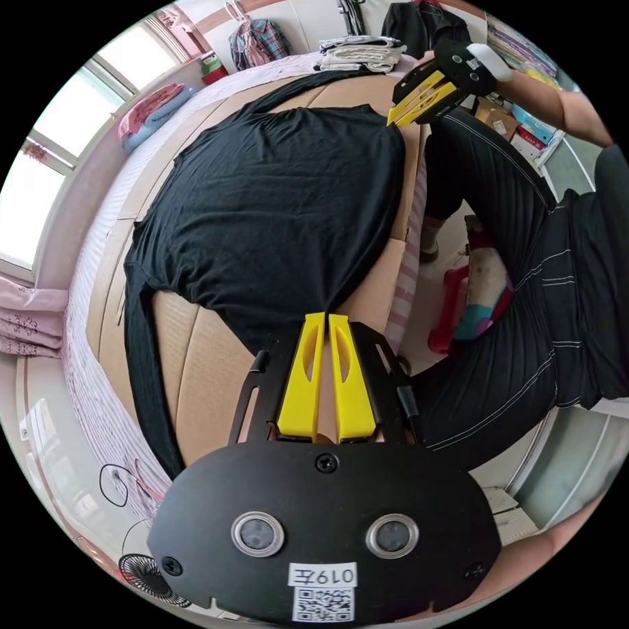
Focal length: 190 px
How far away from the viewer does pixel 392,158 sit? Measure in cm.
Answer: 29.0 cm.
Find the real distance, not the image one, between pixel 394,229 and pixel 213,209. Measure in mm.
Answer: Around 397 mm.
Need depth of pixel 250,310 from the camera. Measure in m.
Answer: Its depth is about 0.308 m.
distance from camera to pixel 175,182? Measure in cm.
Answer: Around 46.7 cm.
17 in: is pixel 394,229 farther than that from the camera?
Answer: No.
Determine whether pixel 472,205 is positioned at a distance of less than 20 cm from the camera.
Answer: No.
